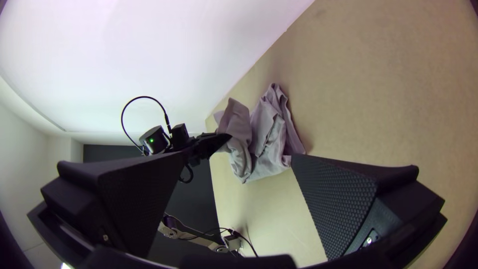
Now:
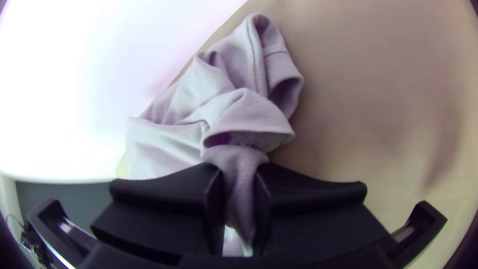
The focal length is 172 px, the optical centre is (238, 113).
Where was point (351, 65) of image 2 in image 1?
[349, 16]
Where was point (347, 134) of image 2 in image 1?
[350, 33]
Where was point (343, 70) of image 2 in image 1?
[347, 18]
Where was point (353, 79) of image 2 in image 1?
[350, 19]
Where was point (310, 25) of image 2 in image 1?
[338, 6]
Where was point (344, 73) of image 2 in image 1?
[348, 18]
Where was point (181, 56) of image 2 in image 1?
[290, 19]
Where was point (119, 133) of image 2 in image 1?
[235, 71]
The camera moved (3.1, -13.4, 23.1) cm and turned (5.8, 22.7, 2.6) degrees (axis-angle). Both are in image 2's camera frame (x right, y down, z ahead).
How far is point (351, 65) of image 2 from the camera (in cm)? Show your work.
In image 1: (349, 16)
Lens distortion: too large to triangulate
Depth ≈ 7.3 cm
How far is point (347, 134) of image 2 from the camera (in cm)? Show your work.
In image 1: (350, 33)
Lens distortion: too large to triangulate
Depth ≈ 7.5 cm
